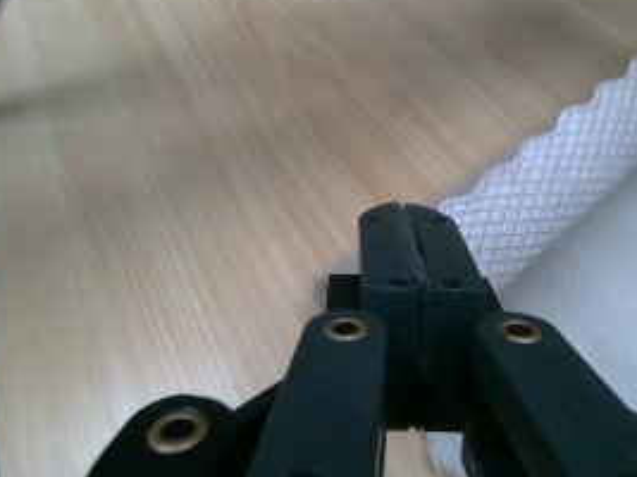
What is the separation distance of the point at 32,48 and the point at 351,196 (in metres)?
0.181

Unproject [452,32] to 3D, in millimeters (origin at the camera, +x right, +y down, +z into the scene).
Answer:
(60, -93, 227)

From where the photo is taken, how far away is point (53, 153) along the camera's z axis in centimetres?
21.0

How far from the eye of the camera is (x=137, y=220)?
18.5 centimetres

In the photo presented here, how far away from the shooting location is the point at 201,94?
0.221 meters

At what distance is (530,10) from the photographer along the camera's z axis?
0.230m

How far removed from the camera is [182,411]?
63 mm

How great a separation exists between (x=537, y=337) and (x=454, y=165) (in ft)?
0.397

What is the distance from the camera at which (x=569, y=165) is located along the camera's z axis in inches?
6.51

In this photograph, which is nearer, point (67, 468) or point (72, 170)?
point (67, 468)

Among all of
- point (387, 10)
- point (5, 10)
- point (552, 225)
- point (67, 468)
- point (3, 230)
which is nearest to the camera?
point (67, 468)

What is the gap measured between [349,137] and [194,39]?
3.93 inches

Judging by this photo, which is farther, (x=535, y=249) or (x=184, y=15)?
(x=184, y=15)

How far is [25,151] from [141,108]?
47 millimetres

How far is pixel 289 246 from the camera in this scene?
171 millimetres

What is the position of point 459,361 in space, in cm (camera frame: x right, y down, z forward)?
(2.2, 1.9, 7.8)

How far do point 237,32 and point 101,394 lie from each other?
170 mm

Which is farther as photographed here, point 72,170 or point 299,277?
point 72,170

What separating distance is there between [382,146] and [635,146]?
89 mm

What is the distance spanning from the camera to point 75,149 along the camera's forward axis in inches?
8.29

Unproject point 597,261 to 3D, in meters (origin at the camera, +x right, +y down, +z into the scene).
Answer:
(0.086, 0.007, 0.154)

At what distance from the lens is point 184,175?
195 mm

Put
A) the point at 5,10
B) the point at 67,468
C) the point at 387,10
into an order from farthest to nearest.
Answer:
the point at 5,10 > the point at 387,10 > the point at 67,468
